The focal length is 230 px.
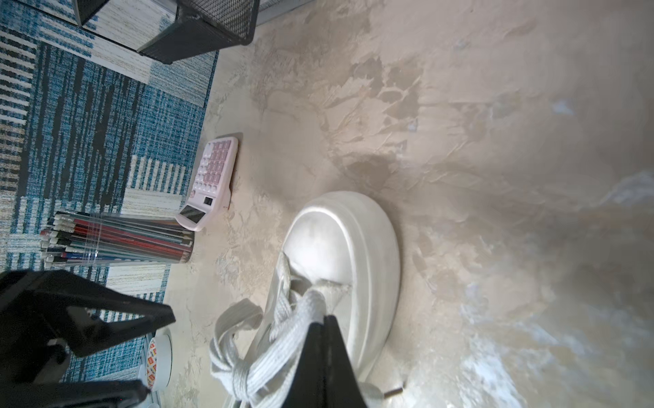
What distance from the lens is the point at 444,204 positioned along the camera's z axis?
0.478 ft

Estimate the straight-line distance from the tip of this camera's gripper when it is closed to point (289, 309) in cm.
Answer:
6.5

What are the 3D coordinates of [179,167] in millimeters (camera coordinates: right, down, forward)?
(-349, -76, 558)

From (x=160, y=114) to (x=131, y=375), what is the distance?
0.655m

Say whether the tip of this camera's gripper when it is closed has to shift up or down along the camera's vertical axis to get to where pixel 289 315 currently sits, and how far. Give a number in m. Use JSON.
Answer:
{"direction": "down", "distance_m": 0.019}

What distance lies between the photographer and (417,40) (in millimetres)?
173

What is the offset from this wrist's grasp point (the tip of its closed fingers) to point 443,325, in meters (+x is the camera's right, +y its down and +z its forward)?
(0.073, 0.020, 0.044)

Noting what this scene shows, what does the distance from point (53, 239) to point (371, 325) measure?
0.453 m

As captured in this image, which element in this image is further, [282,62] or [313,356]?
[282,62]

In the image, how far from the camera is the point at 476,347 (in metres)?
0.126

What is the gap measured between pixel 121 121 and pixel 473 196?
61.5 cm

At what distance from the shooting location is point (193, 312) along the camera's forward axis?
16.08 inches

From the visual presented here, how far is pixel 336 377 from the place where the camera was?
0.211 ft

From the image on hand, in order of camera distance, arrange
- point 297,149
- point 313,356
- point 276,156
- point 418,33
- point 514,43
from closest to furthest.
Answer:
point 313,356 → point 514,43 → point 418,33 → point 297,149 → point 276,156

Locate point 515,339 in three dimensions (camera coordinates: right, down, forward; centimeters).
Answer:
(9.7, 6.5, 11.6)

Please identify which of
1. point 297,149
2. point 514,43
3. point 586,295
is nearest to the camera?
point 586,295

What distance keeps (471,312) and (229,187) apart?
1.083ft

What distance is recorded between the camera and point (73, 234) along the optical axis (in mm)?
336

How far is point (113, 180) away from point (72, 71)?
0.624 feet

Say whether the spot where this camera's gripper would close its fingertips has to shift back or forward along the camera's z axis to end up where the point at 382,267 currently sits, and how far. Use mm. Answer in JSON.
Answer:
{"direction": "forward", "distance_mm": 48}

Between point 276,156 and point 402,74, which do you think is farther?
point 276,156

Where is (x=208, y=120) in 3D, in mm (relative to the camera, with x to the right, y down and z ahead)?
(-238, -157, 476)

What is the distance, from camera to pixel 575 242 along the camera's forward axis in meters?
0.105

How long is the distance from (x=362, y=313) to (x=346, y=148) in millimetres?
129

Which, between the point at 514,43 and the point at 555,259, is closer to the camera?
the point at 555,259

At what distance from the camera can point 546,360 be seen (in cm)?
10.7

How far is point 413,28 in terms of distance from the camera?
0.176 m
